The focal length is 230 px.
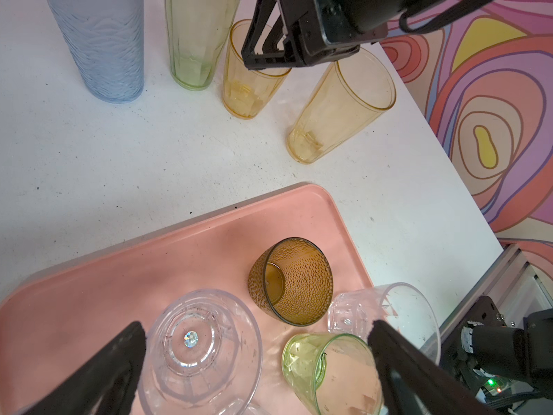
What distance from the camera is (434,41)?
57.6cm

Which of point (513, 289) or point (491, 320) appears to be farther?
point (513, 289)

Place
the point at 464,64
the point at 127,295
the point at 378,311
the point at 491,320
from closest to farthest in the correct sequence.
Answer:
the point at 127,295
the point at 378,311
the point at 491,320
the point at 464,64

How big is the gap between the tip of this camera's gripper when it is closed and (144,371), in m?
0.11

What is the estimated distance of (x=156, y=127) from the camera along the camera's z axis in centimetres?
28.5

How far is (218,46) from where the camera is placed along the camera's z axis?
10.78 inches

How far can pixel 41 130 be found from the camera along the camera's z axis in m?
0.23

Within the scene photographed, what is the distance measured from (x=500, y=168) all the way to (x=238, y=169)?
59.3cm

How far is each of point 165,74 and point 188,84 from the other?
36mm

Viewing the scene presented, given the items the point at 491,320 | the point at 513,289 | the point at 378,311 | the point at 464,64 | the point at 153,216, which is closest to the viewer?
the point at 153,216

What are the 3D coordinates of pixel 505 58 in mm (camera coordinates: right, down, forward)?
(450, -276, 497)

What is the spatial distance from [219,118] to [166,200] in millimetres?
140

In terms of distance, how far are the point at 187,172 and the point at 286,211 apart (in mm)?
141

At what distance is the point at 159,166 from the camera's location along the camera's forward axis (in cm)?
27.1

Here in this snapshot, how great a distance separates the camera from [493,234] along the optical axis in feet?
1.78

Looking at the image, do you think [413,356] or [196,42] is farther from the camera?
[196,42]

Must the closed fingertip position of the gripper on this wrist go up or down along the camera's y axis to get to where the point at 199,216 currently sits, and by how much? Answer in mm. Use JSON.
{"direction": "up", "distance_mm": 40}

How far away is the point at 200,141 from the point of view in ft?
1.00

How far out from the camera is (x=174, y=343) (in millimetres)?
223

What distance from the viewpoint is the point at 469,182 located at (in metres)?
0.61

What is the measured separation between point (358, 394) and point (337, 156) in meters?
0.31

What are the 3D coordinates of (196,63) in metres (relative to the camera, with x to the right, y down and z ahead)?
(-0.102, -0.169, 0.283)

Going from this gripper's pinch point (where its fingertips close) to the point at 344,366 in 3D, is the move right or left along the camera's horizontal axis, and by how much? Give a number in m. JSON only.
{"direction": "right", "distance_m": 0.081}

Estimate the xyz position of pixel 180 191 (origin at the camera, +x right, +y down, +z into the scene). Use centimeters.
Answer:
(-11.8, -1.8, 27.4)

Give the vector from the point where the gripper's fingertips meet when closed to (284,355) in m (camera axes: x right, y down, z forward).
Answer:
(0.017, 0.103, 0.166)

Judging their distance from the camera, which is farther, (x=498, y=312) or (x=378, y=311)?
(x=498, y=312)

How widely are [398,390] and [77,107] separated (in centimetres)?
36.1
